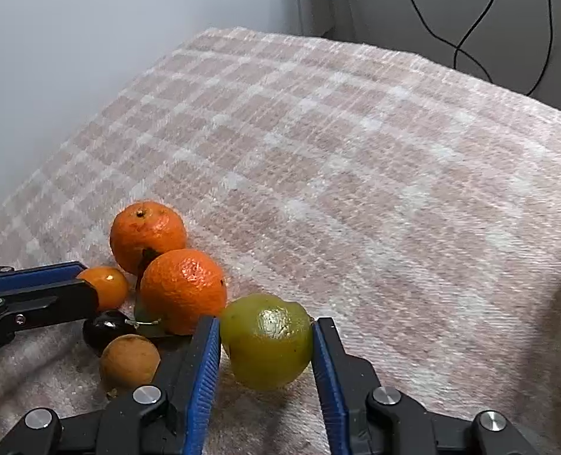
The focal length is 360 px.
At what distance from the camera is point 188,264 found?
0.474 ft

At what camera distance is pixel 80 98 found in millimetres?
319

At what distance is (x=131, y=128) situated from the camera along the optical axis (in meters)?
0.274

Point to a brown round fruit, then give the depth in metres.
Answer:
[130,361], 0.128 metres

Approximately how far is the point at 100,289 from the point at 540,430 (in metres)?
0.203

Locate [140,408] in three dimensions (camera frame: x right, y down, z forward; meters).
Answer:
(-0.031, 0.041, 0.070)

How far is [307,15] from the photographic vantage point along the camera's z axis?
0.525 metres

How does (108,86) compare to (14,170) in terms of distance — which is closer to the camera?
(14,170)

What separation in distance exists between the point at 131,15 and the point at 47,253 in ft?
0.893

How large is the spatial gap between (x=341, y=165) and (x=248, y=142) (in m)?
0.064

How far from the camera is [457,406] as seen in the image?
11.3 cm

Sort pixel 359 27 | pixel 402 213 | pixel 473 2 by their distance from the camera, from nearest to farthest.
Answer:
1. pixel 402 213
2. pixel 473 2
3. pixel 359 27

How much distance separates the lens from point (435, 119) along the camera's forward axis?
0.668ft

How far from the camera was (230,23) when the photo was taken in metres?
0.425

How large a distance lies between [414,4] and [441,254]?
45.0cm

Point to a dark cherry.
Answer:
(107,329)

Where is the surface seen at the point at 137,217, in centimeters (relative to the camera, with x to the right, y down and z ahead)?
(-6.9, -0.5, 16.6)

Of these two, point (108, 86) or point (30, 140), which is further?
point (108, 86)

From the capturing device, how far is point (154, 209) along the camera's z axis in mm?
172
